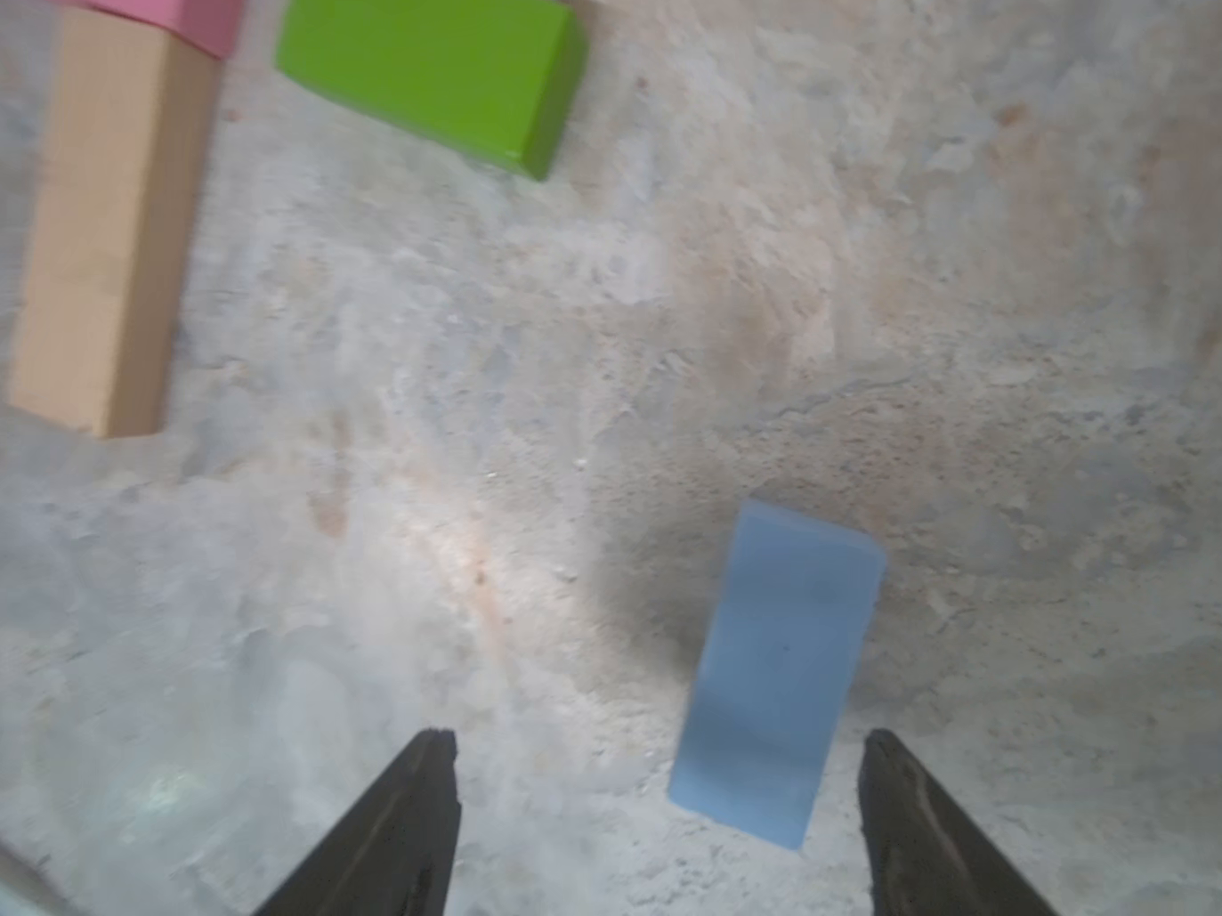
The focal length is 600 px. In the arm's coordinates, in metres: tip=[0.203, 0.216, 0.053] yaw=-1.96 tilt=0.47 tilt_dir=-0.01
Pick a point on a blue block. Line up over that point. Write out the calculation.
Blue block: at (780, 670)
Spot straight below the gripper: (688, 644)
Offset right in the picture ≈ 0.020 m
Offset up in the picture ≈ 0.004 m
Picture right, in the arm's axes = (cos(yaw), sin(yaw)) = (cos(-1.96), sin(-1.96)) = (-0.379, -0.925)
Picture up, in the arm's axes = (-sin(yaw), cos(yaw)) = (0.925, -0.379)
Move = offset right × picture right + offset up × picture up = 0.020 × (-0.379, -0.925) + 0.004 × (0.925, -0.379) = (-0.004, -0.020) m
Target = tip + move = (0.203, 0.216) + (-0.004, -0.020) = (0.199, 0.196) m
Distance to move = √((-0.004)² + (-0.020)²) = 0.02040 m
Lined up before the move (within 0.02 m)? 0.02040 ≥ 0.02, so no
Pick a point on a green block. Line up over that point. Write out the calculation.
Green block: at (422, 45)
Spot straight below the gripper: (688, 644)
Offset right in the picture ≈ -0.054 m
Offset up in the picture ≈ 0.122 m
Picture right, in the arm's axes = (cos(yaw), sin(yaw)) = (cos(-1.96), sin(-1.96)) = (-0.379, -0.925)
Picture up, in the arm's axes = (-sin(yaw), cos(yaw)) = (0.925, -0.379)
Move = offset right × picture right + offset up × picture up = -0.054 × (-0.379, -0.925) + 0.122 × (0.925, -0.379) = (0.133, 0.004) m
Target = tip + move = (0.203, 0.216) + (0.133, 0.004) = (0.336, 0.220) m
Distance to move = √(0.133² + 0.004²) = 0.133 m
Lined up before the move (within 0.02 m)? 0.133 ≥ 0.02, so no
